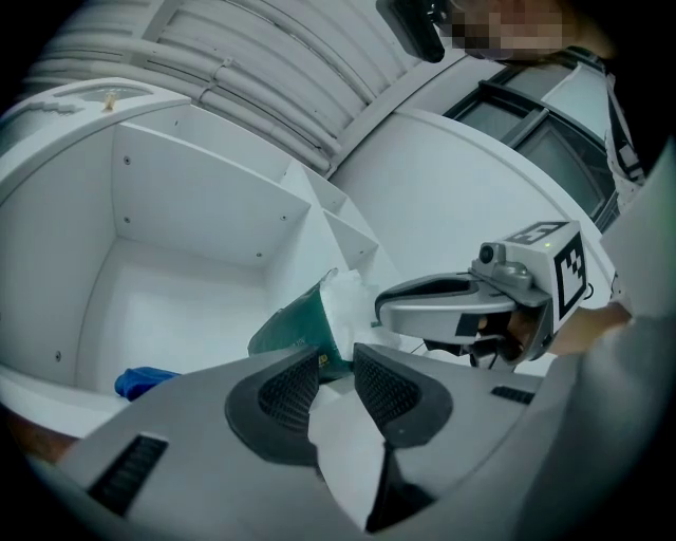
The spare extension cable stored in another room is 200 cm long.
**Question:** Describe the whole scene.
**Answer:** A fisheye view from a gripper shows its dark, textured fingertips in front of a white shelving unit with open compartments. A second gripper with black-and-white square markers reaches in from the right, near a green package with white material at its opening. A blue item lies on the left, and white pipes or beams run along the ceiling.

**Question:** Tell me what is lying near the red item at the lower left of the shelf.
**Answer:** That item is blue, not red.

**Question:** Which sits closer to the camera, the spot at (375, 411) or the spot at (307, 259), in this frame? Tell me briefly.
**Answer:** The closer one is the spot at (375, 411).

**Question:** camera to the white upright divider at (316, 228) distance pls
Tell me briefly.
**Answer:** Depth: 29.1 cm.

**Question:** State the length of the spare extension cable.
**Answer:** 200 cm

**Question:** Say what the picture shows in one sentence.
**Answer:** Two grippers are working around a green package with white material at its opening, in front of a white shelving unit.

